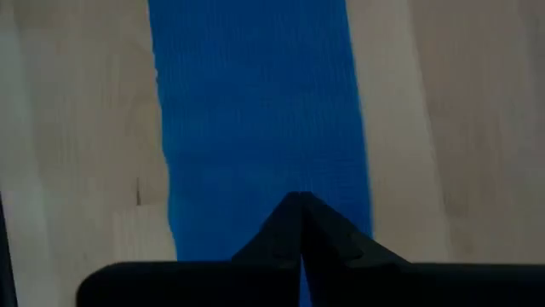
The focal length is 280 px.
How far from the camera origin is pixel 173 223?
0.147 metres

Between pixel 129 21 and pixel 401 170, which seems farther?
pixel 129 21

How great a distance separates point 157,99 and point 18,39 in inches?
3.93

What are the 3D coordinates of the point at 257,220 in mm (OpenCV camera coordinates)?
(-9, 32, 138)

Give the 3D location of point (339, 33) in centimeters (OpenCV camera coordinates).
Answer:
(2.9, -5.6, 12.9)

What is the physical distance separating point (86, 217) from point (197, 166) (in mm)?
76

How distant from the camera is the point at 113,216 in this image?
6.06 inches

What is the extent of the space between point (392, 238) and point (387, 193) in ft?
0.069

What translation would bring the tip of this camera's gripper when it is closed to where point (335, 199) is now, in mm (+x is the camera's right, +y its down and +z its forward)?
(18, 3, 22)

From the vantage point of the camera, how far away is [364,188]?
5.06 inches

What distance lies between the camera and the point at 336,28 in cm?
12.9

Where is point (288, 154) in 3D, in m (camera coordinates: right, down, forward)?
(0.006, 0.000, 0.134)

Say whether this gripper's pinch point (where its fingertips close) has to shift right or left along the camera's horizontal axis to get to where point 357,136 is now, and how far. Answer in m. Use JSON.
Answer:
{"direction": "right", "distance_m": 0.027}

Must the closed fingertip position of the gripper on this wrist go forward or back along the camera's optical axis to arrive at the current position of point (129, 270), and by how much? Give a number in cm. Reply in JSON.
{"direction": "back", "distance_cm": 7.5}

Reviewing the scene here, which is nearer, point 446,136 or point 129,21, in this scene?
point 446,136

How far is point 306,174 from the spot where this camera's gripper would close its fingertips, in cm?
2.6

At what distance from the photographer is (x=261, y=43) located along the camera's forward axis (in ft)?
0.445

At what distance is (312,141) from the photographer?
0.132 metres

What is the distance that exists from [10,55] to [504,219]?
0.276 metres

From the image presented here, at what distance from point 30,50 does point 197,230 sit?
0.481 ft

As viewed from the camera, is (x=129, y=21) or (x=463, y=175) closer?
(x=463, y=175)

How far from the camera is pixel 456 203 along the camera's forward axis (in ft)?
0.398

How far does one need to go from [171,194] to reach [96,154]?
0.051 meters

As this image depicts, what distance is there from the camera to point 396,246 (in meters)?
0.126

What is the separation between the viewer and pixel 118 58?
5.96 inches
